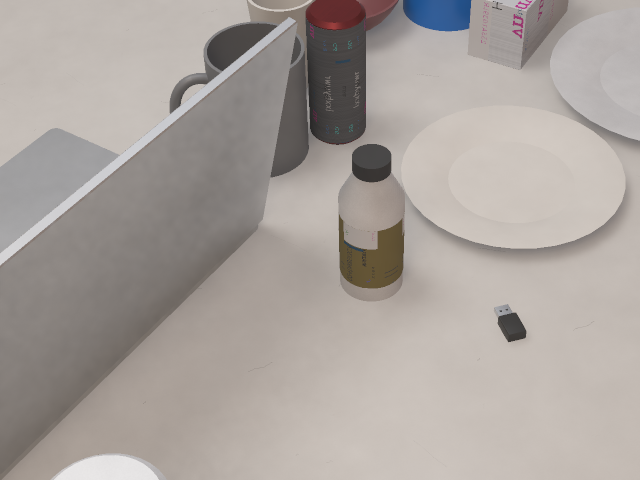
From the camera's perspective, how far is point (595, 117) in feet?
3.618

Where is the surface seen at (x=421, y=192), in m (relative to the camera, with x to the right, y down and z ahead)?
(0.089, -0.042, 1.035)

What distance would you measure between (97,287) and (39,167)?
30.8cm

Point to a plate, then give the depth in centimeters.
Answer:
[513,177], 105.9 centimeters

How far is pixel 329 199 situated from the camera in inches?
41.34

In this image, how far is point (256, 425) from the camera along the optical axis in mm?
868

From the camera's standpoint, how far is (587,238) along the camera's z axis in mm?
1004

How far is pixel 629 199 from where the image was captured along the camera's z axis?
1.039 meters

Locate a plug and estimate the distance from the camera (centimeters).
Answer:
(510,323), 92.3 centimeters

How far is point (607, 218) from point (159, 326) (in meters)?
0.387

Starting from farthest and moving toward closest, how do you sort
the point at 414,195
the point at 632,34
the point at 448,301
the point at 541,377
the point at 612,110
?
the point at 632,34 > the point at 612,110 > the point at 414,195 > the point at 448,301 > the point at 541,377

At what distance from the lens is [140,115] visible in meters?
1.148

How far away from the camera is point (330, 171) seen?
3.537ft

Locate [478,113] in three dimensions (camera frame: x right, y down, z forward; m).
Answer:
(0.150, -0.120, 1.114)

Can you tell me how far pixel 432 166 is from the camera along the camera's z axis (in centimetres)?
106.4

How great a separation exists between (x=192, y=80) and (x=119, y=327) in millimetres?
258

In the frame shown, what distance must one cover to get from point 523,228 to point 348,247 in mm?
169

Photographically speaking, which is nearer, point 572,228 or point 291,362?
point 291,362

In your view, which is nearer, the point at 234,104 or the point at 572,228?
the point at 234,104
